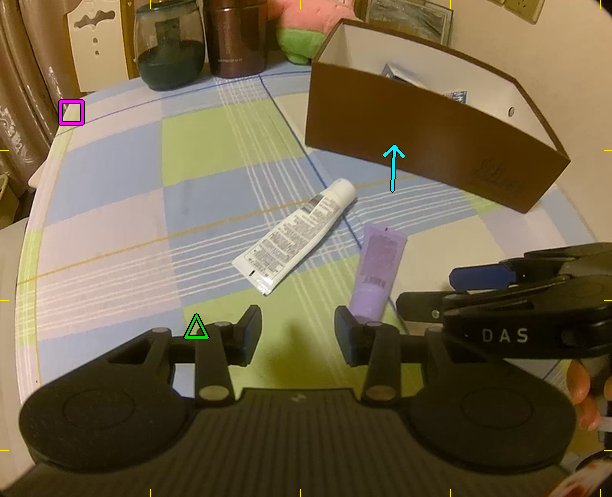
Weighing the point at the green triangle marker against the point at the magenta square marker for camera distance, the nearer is the point at the green triangle marker.
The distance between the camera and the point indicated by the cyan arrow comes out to 31 cm.
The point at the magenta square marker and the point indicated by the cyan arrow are 57 cm apart.
